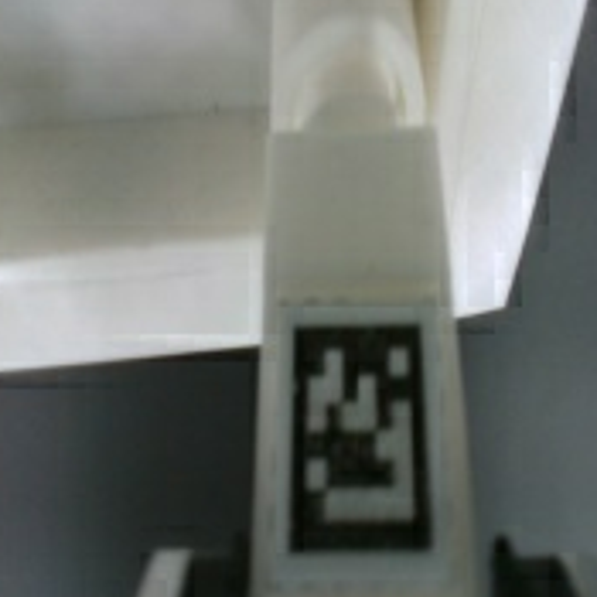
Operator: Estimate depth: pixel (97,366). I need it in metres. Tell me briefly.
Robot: Along the camera's viewing axis, pixel (97,366) is 0.205 metres out.
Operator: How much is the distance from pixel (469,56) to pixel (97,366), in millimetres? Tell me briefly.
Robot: Going straight from pixel (469,56) to pixel (97,366) covers 151 millimetres.
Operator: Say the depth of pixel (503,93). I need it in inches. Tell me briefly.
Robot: The distance between the lens and pixel (503,93) is 4.4 inches.
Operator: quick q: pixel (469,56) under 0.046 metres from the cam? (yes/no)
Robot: no
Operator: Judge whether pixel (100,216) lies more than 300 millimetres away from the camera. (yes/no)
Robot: no
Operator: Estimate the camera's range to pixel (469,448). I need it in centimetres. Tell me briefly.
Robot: The z-distance from the camera to pixel (469,448) is 24.7 centimetres.
